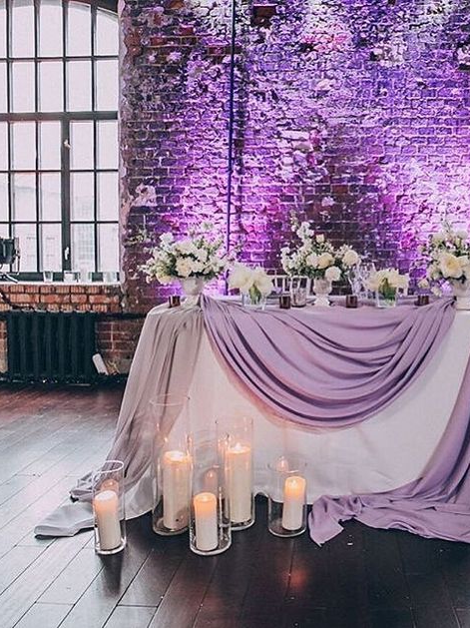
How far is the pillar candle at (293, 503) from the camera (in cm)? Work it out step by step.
Edge pixels: (295, 475), (292, 531)
Actual span ≈ 24.4 cm
Span in pixels = sqrt((295 - 292)^2 + (531 - 475)^2) = 56 px
Focal length ≈ 770 px
Depth = focal length * actual span / span in pixels = 770 * 24.4 / 56 = 335.5 cm
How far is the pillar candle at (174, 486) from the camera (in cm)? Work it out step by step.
Edge pixels: (175, 450), (175, 532)
Actual span ≈ 35.4 cm
Span in pixels = 532 - 450 = 82 px
Depth = focal length * actual span / span in pixels = 770 * 35.4 / 82 = 332.4 cm
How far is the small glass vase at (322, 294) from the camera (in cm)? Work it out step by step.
Edge pixels: (322, 278), (322, 306)
Actual span ≈ 15.5 cm
Span in pixels = 306 - 278 = 28 px
Depth = focal length * actual span / span in pixels = 770 * 15.5 / 28 = 426.2 cm
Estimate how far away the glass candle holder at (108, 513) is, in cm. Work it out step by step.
Edge pixels: (107, 460), (109, 555)
Actual span ≈ 38.2 cm
Span in pixels = sqrt((109 - 107)^2 + (555 - 460)^2) = 95 px
Depth = focal length * actual span / span in pixels = 770 * 38.2 / 95 = 309.6 cm
